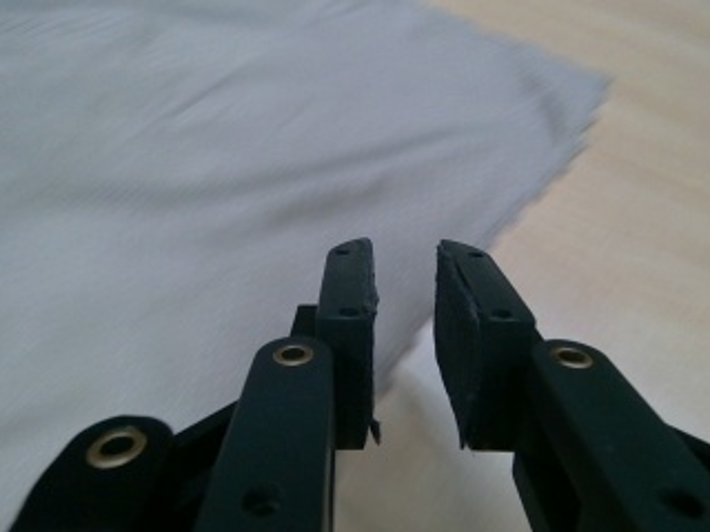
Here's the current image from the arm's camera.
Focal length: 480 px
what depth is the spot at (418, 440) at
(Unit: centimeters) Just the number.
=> 12.1
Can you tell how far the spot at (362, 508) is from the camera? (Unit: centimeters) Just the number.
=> 11.3
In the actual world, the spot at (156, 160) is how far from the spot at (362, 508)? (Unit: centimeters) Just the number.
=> 12.7
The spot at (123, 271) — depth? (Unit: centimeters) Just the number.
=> 14.5
